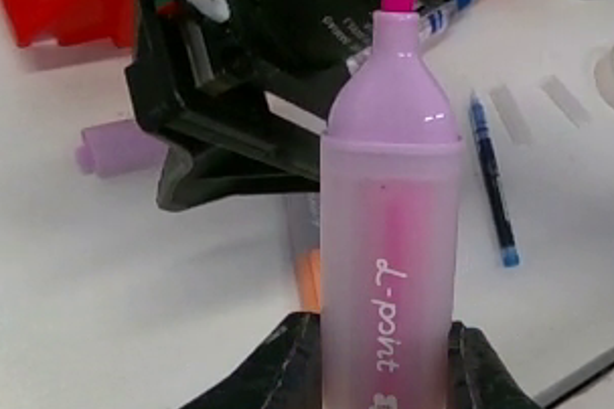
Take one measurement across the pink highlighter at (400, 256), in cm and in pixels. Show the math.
Real size ≈ 2.3 cm
Endpoints: (321, 256), (454, 256)
Apparent size = 454 − 321 = 133 px
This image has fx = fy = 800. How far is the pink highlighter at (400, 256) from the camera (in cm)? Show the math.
Depth = focal length × real size / apparent size = 800 × 2.3 / 133 = 13.8 cm
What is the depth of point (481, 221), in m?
0.500
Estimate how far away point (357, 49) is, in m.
0.258
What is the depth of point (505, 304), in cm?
48.6
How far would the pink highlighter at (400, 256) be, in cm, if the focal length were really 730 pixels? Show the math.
Depth = focal length × real size / apparent size = 730 × 2.3 / 133 = 12.6 cm
